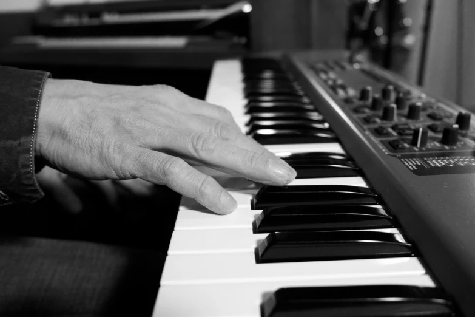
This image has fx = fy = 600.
Can you tell how far the black piano key at (x=359, y=301) is from the camera?
A. 136.0 centimetres
B. 63.2 centimetres
C. 29.4 centimetres
Answer: C
How long would the white piano key at (x=276, y=271) be if I held it up to a ruler?
A. 14.1 centimetres
B. 6.9 centimetres
Answer: A
Tell me the distance between the black piano key at (x=359, y=301) and the white piano key at (x=276, y=271).
A. 2.9 centimetres
B. 13.9 centimetres
C. 4.9 centimetres
D. 8.3 centimetres
Answer: C
distance from camera to the white piano key at (x=276, y=271)?
A. 32.2 centimetres
B. 85.8 centimetres
C. 52.6 centimetres
D. 19.7 centimetres
Answer: A
